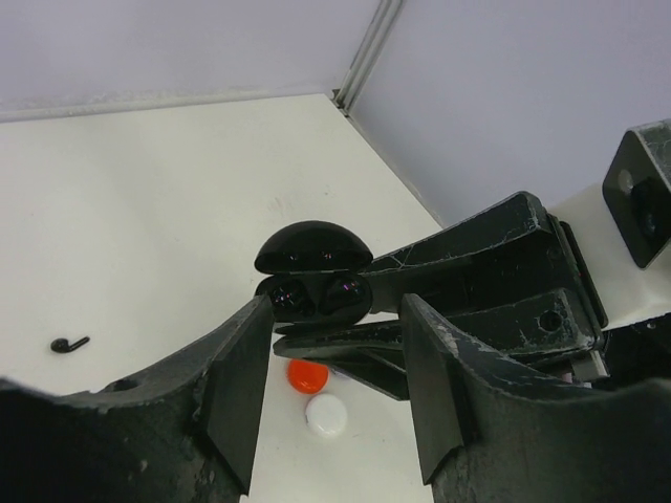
Check whether the white disc at (326, 416) sits less than 20 centimetres away from the jaw tips. Write 1 for yes and 0 for no. Answer: 0
Check whether the red disc at (308, 373) sits less than 14 centimetres away from the jaw tips. Write 1 for yes and 0 for no. Answer: 0
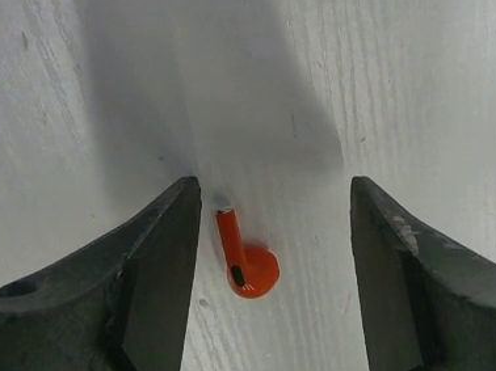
Check whether the red earbud at (248, 260) sits less than 1 centimetre away from the jaw tips. Write 1 for yes and 0 for no. Answer: 0
